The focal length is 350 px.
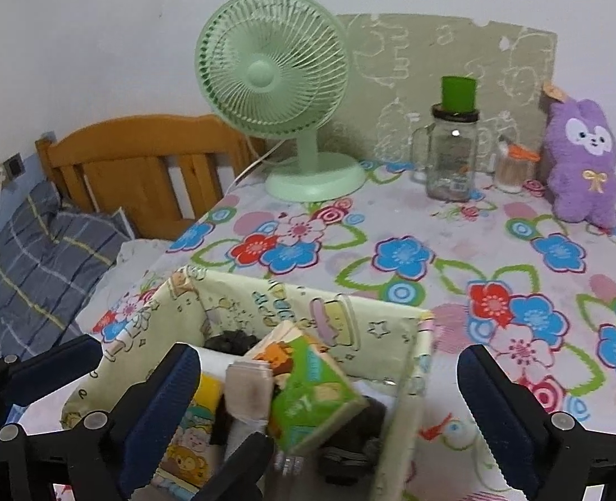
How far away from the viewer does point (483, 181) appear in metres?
0.54

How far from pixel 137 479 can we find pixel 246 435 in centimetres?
11.8

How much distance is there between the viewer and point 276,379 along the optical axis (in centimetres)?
18.6

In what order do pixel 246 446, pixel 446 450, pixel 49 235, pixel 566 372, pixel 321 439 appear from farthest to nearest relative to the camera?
pixel 49 235, pixel 566 372, pixel 446 450, pixel 321 439, pixel 246 446

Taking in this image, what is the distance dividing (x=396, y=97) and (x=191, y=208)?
0.58 metres

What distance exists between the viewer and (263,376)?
0.18 metres

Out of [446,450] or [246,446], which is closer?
[246,446]

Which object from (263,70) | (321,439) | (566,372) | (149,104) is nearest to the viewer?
(321,439)

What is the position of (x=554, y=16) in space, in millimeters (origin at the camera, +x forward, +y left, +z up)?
(357, -395, 388)

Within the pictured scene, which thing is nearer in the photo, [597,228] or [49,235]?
[597,228]

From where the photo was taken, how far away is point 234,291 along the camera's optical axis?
24.7 centimetres

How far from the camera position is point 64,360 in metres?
0.12

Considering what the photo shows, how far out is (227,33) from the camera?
369 millimetres

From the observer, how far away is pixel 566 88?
1.377 ft

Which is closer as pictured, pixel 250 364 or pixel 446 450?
pixel 250 364

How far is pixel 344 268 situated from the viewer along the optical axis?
0.39 meters

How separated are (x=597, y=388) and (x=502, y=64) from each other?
503mm

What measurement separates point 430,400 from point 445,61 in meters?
0.52

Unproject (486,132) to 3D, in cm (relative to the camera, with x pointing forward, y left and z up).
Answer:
(53.0, -31.3, 21.1)

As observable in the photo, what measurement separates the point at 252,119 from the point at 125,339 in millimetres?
334

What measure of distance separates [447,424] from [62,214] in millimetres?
1169

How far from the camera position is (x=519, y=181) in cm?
48.7

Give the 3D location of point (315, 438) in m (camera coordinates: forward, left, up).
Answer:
(0.169, -0.003, -0.103)
